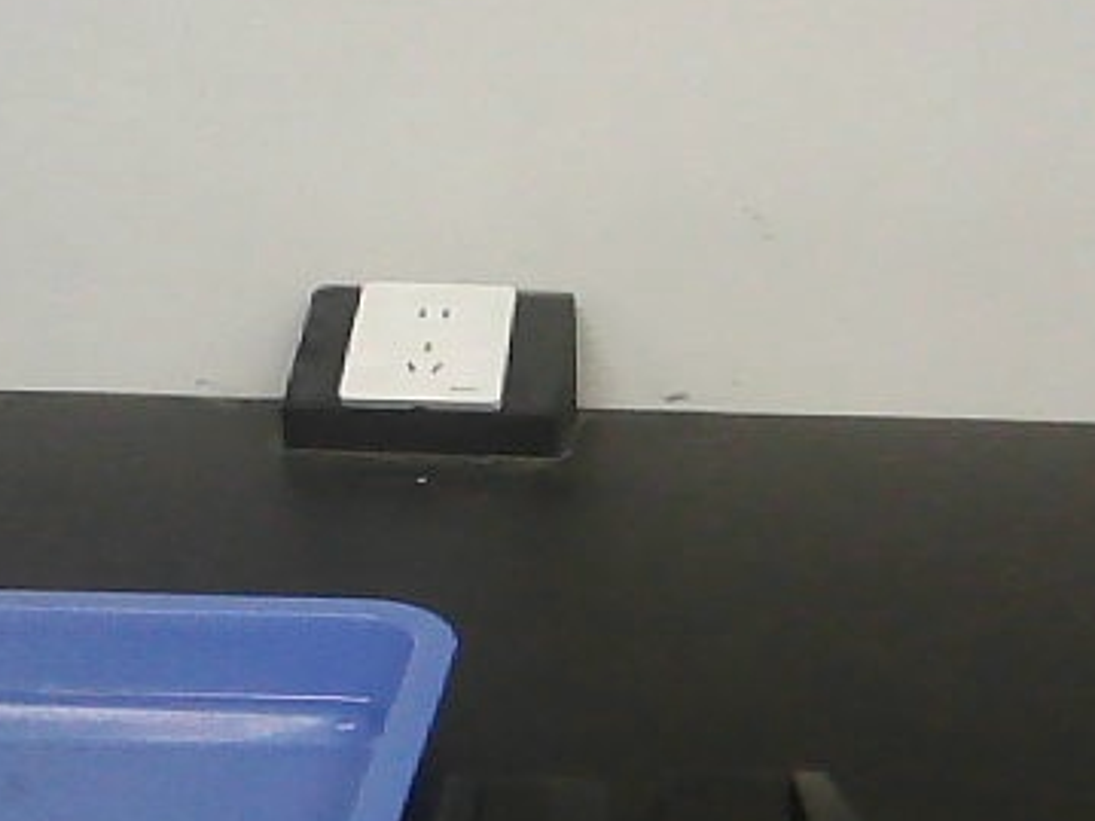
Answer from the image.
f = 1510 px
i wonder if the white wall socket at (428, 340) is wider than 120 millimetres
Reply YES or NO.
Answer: NO
